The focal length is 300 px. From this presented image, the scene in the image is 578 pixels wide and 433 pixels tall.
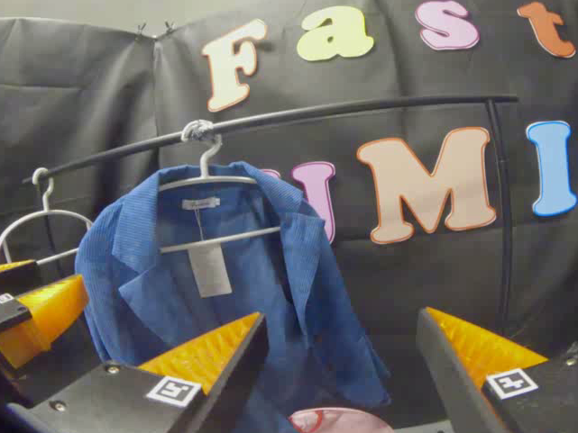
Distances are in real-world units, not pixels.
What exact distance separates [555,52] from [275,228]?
99.4cm

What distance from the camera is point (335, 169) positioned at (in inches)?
29.66

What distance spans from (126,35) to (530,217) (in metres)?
1.53

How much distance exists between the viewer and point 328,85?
0.73 metres

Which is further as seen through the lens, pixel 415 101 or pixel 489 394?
pixel 415 101

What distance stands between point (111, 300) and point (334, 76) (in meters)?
0.79

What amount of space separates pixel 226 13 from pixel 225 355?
1176mm

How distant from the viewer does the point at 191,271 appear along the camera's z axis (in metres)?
0.40

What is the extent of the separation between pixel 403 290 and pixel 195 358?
771mm

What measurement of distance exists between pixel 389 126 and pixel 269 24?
1.917 ft

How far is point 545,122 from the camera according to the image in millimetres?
500

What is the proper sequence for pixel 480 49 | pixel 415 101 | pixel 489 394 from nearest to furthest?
pixel 489 394
pixel 415 101
pixel 480 49

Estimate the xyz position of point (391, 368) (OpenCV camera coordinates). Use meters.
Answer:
(0.319, 0.599, 0.807)

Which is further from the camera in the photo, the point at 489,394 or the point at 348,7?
the point at 348,7

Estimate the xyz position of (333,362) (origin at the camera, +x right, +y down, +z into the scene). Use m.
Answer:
(0.077, 0.346, 0.523)

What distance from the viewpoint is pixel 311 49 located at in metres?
0.73

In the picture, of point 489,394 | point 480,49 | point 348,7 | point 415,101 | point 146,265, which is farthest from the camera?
point 348,7

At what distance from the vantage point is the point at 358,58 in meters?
0.69

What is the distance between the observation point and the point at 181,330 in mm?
329

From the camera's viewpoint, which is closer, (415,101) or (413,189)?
(415,101)

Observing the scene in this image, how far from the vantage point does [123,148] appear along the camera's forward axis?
1.268ft

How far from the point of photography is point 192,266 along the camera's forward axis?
0.40 meters

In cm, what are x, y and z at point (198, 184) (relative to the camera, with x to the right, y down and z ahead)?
(-13.1, -5.0, 39.7)
